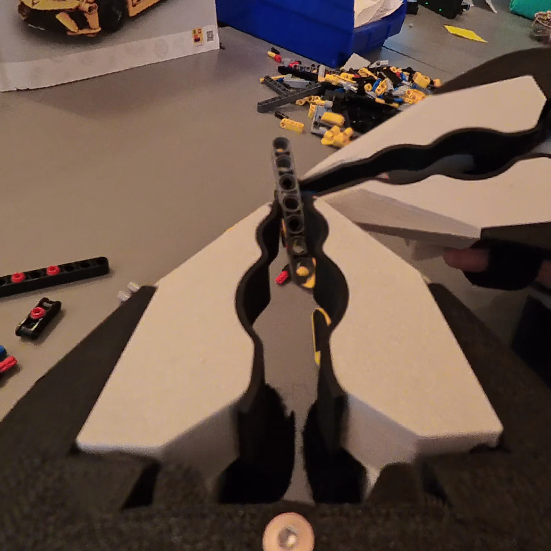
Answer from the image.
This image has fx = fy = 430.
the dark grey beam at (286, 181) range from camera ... 6 inches.
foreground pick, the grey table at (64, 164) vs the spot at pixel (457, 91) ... The spot at pixel (457, 91).
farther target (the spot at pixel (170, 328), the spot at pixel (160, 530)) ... The spot at pixel (170, 328).
